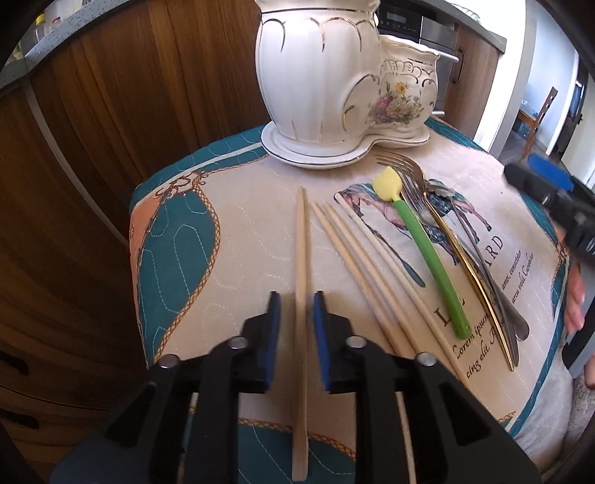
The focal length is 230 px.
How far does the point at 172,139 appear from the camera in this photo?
1.186ft

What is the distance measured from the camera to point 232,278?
137 mm

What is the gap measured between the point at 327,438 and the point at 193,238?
0.15 m

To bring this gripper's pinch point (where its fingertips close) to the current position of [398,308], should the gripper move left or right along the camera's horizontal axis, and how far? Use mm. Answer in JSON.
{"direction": "right", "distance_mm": 62}

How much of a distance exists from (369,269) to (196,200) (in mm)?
141

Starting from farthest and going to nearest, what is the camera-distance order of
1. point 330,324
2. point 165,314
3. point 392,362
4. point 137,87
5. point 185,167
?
point 137,87 → point 185,167 → point 165,314 → point 330,324 → point 392,362

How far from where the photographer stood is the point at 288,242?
0.495 ft

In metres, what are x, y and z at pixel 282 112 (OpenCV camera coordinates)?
(-0.008, -0.094, 0.144)

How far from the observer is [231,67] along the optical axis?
30.5 cm

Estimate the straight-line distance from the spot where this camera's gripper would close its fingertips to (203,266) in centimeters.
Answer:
6.3

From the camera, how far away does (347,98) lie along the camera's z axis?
122 mm

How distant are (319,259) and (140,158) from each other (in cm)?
42.0

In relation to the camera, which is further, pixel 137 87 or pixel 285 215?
pixel 137 87

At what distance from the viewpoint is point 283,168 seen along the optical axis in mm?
193

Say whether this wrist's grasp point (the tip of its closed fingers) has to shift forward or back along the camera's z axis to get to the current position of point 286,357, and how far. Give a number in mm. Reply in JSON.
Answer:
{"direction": "back", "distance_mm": 20}

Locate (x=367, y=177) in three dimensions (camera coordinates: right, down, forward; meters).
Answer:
(0.063, -0.057, 0.184)

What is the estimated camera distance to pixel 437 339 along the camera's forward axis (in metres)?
0.11

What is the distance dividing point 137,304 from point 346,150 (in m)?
0.20

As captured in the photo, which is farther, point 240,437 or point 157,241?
point 157,241

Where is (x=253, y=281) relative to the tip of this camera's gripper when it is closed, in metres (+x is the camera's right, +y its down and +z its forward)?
(-0.025, -0.012, 0.005)

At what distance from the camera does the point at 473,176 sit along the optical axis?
18.8cm

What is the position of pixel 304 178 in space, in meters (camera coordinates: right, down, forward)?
(0.008, -0.055, 0.185)

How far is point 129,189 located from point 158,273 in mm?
381

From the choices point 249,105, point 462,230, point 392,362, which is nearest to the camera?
point 392,362

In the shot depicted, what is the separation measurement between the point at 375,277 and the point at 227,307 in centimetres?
9.1

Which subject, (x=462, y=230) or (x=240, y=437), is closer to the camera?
(x=240, y=437)

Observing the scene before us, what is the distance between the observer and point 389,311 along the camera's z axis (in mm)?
122
